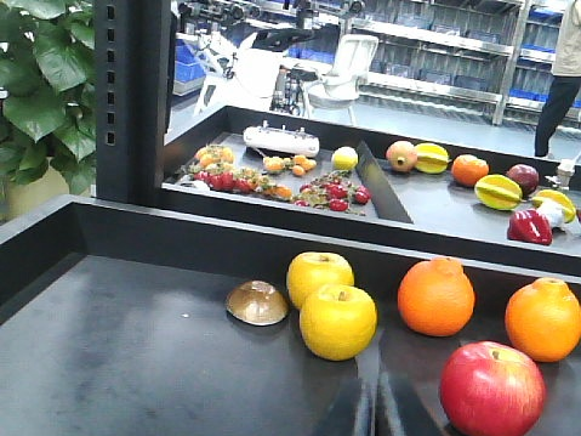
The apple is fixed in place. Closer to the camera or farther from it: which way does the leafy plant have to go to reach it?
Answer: Closer.
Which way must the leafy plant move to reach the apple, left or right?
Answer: Right.
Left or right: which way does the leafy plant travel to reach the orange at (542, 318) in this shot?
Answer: Right.
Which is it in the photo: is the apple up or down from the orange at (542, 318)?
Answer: Down.
